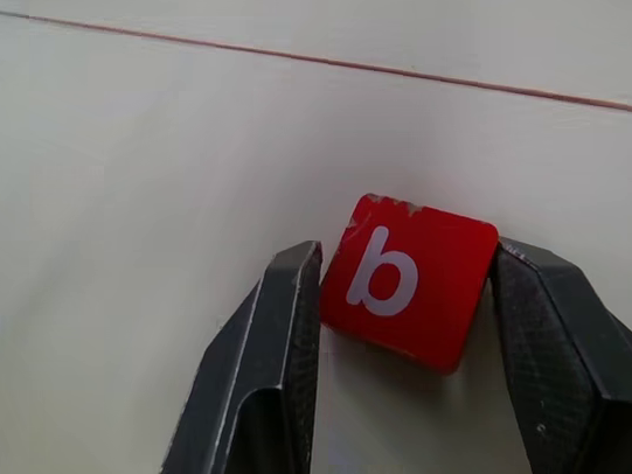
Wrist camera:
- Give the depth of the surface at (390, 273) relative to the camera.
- 9.6 cm
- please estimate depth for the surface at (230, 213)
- 13.1 cm
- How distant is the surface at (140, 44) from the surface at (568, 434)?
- 18.1 cm
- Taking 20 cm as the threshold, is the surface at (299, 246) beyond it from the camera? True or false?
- false
